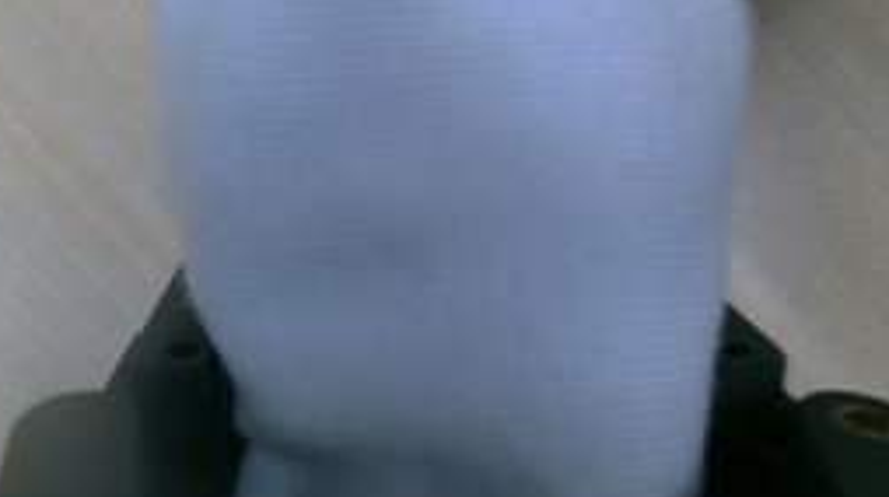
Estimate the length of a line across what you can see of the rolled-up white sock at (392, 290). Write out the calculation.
Physical size ≈ 5.2 cm
Edge pixels: (190, 290), (722, 290)
Apparent size = 722 - 190 = 532 px
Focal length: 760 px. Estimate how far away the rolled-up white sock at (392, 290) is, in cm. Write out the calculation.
Distance = focal length · physical size / apparent size = 760 · 5.2 / 532 = 7.4 cm
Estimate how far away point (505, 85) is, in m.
0.067
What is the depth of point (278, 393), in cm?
7.5
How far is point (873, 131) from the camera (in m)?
0.104
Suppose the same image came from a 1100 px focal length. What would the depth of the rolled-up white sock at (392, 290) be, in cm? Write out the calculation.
Distance = focal length · physical size / apparent size = 1100 · 5.2 / 532 = 10.8 cm
